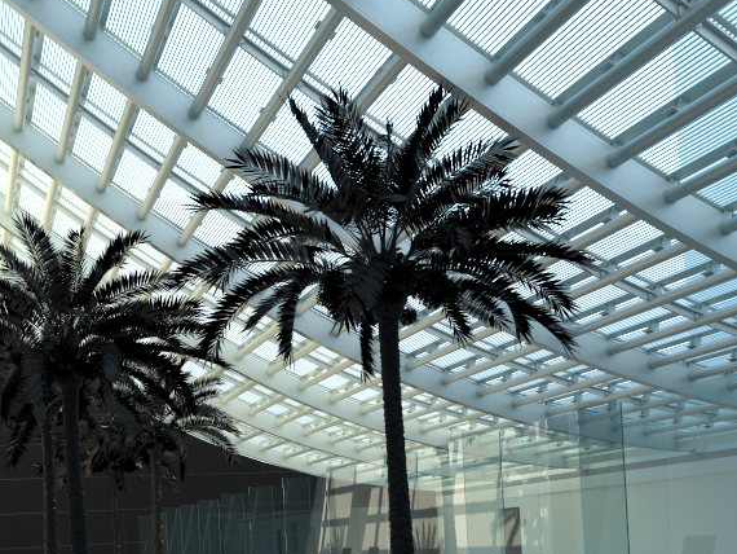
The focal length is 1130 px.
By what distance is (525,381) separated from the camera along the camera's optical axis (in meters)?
24.9

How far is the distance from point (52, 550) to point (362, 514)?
26.2 ft

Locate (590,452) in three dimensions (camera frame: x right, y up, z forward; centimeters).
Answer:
(217, -169, 1092)

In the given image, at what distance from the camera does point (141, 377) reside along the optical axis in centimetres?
1960

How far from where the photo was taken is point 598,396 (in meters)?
25.4

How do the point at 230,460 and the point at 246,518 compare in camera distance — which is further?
the point at 230,460

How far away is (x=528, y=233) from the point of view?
59.6 ft

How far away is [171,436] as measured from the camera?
1202 inches

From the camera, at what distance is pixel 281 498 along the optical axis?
23470mm

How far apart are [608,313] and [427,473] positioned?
5.78 m

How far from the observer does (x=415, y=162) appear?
1459cm

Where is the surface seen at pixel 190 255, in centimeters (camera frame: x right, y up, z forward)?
(-382, 39, 2564)

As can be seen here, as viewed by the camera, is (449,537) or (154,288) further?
(154,288)

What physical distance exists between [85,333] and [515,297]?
7.41 meters

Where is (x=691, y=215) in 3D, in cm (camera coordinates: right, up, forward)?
(435, 84, 1541)

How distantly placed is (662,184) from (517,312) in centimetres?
355

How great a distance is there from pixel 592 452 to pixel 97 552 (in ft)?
111

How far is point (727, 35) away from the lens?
40.5 feet

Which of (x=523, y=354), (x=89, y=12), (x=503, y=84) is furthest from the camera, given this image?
(x=523, y=354)

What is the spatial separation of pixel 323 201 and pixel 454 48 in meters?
3.42

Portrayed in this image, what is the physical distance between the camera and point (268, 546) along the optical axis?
23.8 meters

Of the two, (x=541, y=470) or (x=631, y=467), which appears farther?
(x=541, y=470)

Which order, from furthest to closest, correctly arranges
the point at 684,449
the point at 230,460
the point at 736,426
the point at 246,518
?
the point at 230,460
the point at 246,518
the point at 684,449
the point at 736,426
